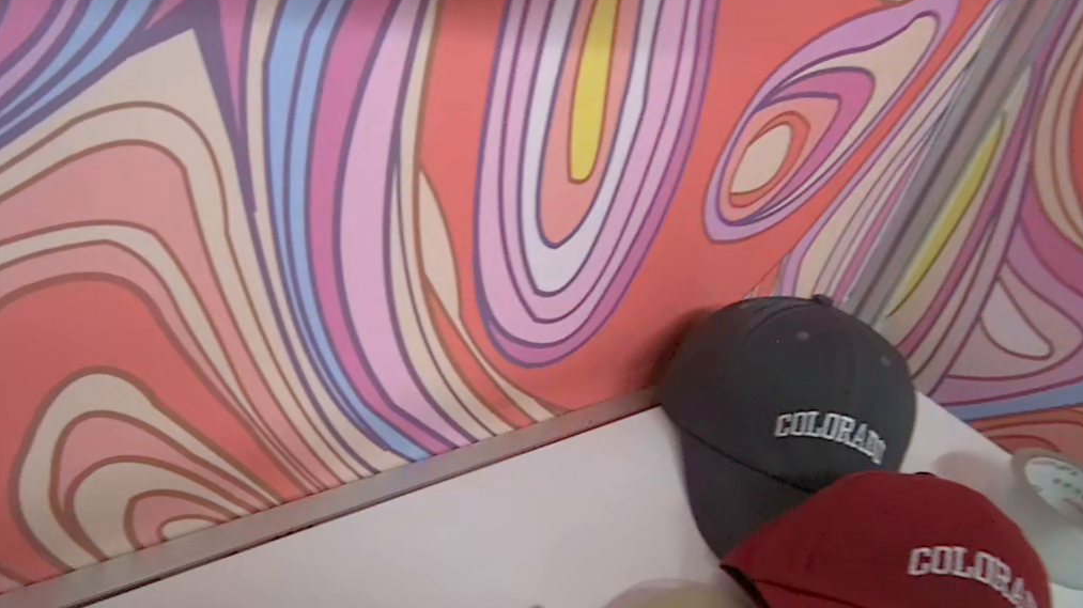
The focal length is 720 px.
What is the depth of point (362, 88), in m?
0.355
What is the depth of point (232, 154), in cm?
33.5
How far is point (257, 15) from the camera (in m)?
0.309
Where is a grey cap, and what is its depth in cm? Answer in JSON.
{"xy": [783, 404], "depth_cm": 51.1}
